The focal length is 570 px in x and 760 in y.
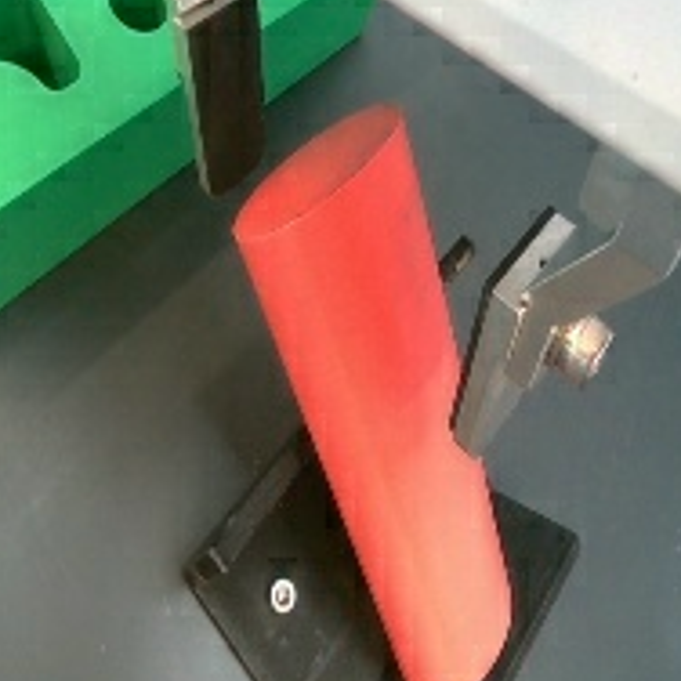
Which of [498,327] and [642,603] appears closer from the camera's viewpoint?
[498,327]

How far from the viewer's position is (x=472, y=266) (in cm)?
29.6

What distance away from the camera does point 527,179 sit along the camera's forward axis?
32.6 centimetres

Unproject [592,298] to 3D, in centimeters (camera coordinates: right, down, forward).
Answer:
(4.5, -0.5, 10.2)

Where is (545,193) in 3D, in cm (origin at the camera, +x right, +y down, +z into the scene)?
(11.6, -6.2, 32.8)

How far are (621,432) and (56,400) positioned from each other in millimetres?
275

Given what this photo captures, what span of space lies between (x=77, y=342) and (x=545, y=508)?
0.717 feet

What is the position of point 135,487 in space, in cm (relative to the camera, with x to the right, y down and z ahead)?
(-7.8, 4.2, 21.0)

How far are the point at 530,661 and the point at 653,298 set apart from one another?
0.18 metres

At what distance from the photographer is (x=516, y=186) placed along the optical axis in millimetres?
321

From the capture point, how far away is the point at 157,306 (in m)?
0.23

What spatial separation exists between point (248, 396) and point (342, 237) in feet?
0.38

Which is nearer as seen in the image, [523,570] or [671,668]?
[523,570]

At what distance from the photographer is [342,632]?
0.22 meters

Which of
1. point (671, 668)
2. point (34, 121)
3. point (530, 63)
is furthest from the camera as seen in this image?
point (671, 668)

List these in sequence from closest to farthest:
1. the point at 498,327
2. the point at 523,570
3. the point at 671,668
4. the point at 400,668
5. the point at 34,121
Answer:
1. the point at 498,327
2. the point at 34,121
3. the point at 400,668
4. the point at 523,570
5. the point at 671,668

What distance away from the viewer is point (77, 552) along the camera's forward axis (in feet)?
0.64

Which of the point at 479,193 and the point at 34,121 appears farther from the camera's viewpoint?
the point at 479,193

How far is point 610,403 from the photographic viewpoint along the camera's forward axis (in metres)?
0.31

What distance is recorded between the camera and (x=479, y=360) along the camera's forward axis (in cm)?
12.5

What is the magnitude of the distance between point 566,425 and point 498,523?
0.07m

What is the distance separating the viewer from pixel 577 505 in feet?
0.93

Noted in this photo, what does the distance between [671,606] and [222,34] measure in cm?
29.3
